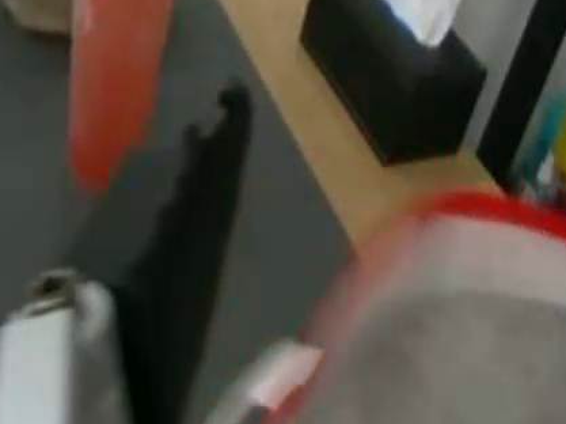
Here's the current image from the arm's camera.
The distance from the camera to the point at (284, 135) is 71.5 centimeters.
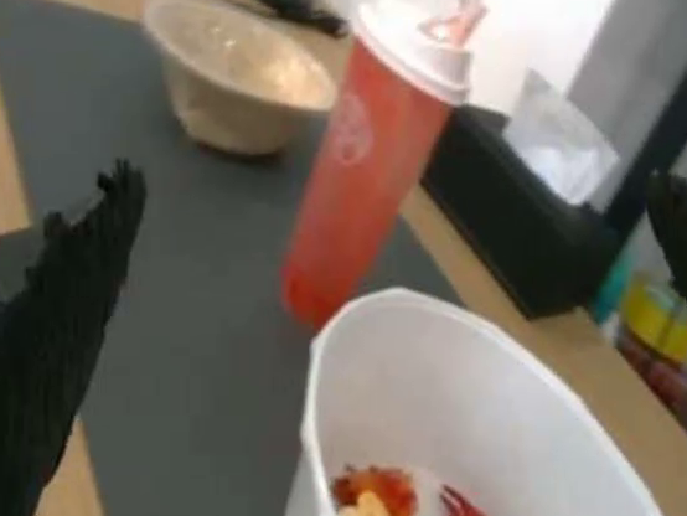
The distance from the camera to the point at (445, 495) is 41.5 centimeters.
